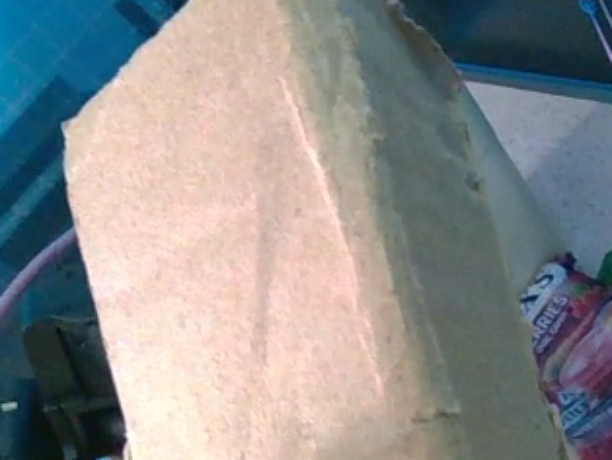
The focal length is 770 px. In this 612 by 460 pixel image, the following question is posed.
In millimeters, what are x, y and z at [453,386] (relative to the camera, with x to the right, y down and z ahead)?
(16, 17, 83)

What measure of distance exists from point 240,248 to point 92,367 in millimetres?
314

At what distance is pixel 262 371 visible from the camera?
0.325 ft

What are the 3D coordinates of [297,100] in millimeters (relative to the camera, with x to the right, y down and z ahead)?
(-1, -16, 98)

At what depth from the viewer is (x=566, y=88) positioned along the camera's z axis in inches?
29.72

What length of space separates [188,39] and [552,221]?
1.905ft

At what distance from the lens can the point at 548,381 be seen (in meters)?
0.507

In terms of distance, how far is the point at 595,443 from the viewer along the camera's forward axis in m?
0.470

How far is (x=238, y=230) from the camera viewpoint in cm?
10.5

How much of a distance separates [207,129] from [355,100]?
0.025m

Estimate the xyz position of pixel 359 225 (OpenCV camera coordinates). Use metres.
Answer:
(0.006, -0.001, 0.090)

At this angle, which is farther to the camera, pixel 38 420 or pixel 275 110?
pixel 38 420

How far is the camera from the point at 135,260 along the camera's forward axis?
12.3cm

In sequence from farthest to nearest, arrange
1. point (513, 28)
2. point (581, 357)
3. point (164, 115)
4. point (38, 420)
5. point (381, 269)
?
point (513, 28), point (581, 357), point (38, 420), point (164, 115), point (381, 269)

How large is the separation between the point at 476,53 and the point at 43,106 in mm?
471

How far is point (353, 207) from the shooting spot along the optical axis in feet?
0.299

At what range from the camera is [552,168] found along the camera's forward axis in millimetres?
686

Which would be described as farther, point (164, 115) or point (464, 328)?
point (164, 115)

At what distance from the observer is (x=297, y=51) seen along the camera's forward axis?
0.324ft

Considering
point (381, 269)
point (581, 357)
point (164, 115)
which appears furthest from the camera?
point (581, 357)

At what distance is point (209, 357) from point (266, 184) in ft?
0.085

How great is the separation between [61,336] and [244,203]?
30.2 centimetres
